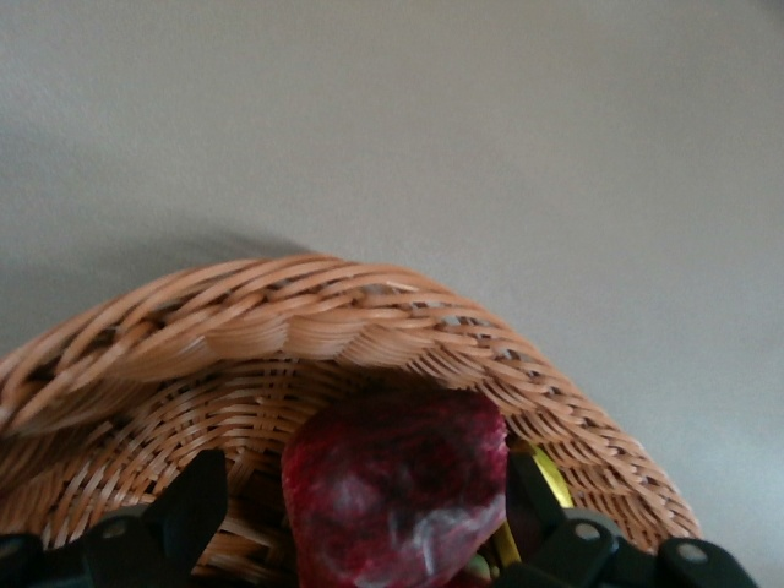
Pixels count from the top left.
Compared with the jaws, the wicker basket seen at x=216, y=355 is off to the left.
In the wrist camera image, pointing straight at the wicker basket requires the gripper to move up.
